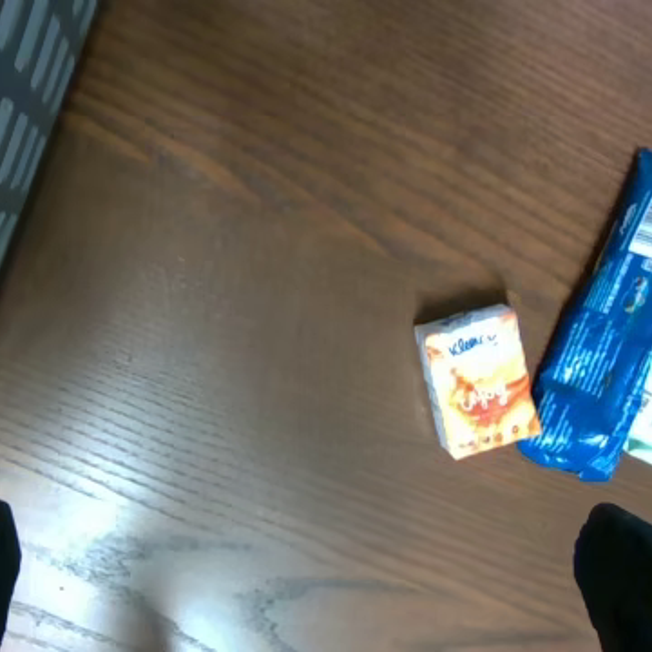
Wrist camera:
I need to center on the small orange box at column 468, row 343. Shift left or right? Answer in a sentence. For the small orange box, it's right.
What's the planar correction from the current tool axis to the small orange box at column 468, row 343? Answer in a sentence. Go 9.2 cm right and 7.3 cm down.
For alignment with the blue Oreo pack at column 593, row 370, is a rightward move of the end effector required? Yes
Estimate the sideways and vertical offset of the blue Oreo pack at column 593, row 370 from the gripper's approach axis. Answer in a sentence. Shift 16.8 cm right and 9.4 cm down.
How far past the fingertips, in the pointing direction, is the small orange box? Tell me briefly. Roughly 20.6 cm.
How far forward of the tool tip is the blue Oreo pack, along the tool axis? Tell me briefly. Looks like 21.5 cm.
